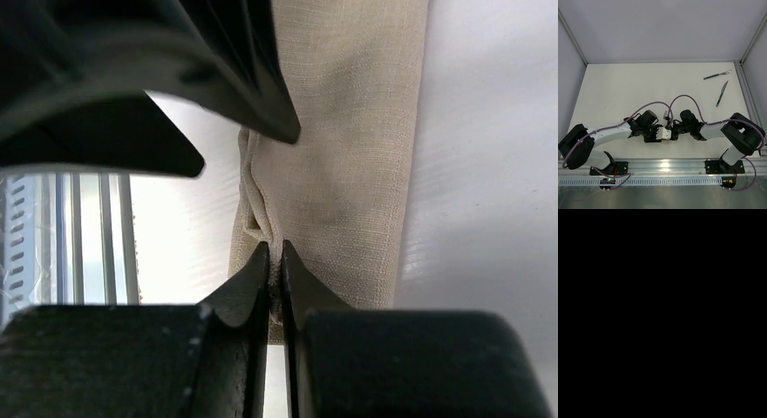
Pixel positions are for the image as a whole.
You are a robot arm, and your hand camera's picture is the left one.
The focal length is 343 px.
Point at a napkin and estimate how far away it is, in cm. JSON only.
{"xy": [348, 157], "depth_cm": 15.6}
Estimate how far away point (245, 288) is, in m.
0.09
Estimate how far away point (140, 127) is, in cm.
14.3
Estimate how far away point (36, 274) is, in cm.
24.7
